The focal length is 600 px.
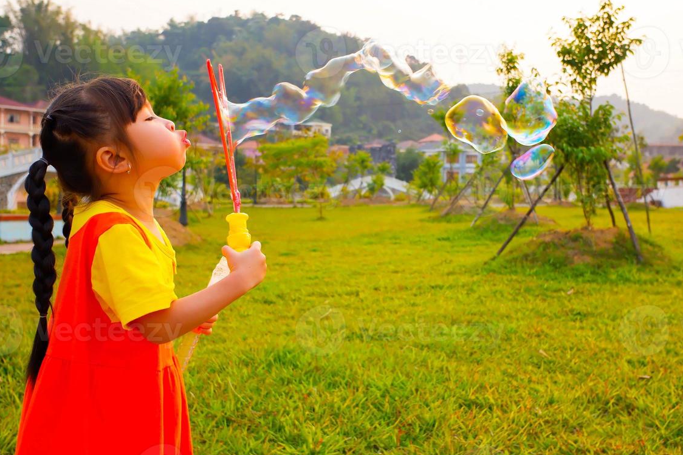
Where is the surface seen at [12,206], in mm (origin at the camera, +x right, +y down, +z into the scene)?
(-14516, -927, 26838)

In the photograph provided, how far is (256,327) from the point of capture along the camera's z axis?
5.34m

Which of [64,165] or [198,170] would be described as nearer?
[64,165]

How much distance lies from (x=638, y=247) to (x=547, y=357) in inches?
174

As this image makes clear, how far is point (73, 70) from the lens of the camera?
2166mm

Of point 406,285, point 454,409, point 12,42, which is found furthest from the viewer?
point 12,42

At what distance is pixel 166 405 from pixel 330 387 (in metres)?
2.21

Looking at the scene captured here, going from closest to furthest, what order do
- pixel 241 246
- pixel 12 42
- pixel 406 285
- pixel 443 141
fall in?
pixel 241 246, pixel 406 285, pixel 443 141, pixel 12 42

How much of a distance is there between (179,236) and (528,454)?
982 cm

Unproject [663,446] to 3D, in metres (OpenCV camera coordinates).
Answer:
(1.63, 1.11, 2.99)

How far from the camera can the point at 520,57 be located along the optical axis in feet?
41.0

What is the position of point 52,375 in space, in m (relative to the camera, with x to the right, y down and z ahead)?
(-0.72, 0.37, 1.53)

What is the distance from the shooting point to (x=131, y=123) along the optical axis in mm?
1597

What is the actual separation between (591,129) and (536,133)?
4.08 meters

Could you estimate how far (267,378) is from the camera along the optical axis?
12.7 ft

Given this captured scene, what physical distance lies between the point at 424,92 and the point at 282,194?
33.4m

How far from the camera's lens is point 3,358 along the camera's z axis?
4.14 metres

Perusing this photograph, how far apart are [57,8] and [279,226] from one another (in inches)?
1905

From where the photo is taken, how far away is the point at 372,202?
39.6 metres

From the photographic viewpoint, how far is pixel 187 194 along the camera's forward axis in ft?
75.3

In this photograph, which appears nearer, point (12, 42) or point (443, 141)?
point (443, 141)

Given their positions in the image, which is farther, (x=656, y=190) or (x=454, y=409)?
(x=656, y=190)

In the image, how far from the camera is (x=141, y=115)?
1631 mm
